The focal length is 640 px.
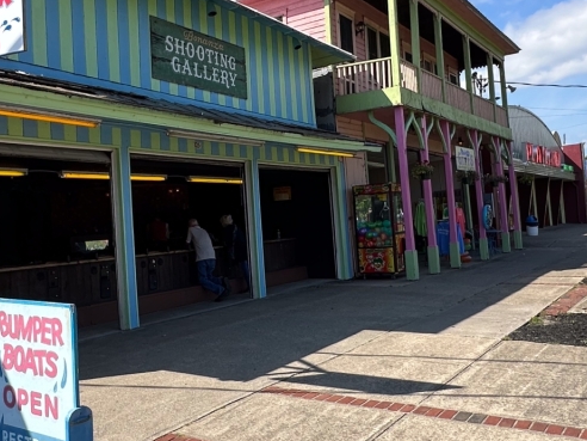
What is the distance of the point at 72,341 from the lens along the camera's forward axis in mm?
3067

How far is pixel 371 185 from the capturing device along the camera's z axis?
15.2 m

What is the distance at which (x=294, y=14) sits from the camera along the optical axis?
16282 millimetres

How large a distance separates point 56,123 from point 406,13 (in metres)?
14.2

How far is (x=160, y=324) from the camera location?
9882 millimetres

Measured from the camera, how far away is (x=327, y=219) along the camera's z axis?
1536 cm

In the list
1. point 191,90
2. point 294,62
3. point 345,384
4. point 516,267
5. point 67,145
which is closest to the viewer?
point 345,384

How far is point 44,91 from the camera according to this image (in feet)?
21.2

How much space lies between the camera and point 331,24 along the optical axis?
1593cm

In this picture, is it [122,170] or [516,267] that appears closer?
[122,170]

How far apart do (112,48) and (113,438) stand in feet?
19.9

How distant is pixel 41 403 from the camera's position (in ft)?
10.6

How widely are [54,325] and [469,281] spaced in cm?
1198

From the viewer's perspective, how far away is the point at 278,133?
11078 mm

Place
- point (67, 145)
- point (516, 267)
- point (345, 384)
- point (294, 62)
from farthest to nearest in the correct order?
point (516, 267) → point (294, 62) → point (67, 145) → point (345, 384)

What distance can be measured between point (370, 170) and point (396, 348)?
11179 mm

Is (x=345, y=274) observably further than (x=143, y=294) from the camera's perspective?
Yes

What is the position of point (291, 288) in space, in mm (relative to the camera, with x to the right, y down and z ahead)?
(-76, 1440, 13942)

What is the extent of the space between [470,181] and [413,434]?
1735 centimetres

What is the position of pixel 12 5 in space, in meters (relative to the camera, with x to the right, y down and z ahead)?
(-2.44, -1.87, 5.25)

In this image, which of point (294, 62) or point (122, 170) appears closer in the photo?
point (122, 170)

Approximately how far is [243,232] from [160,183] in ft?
7.02

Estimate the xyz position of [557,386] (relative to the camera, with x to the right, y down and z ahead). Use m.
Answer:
(2.35, 1.48, 6.13)
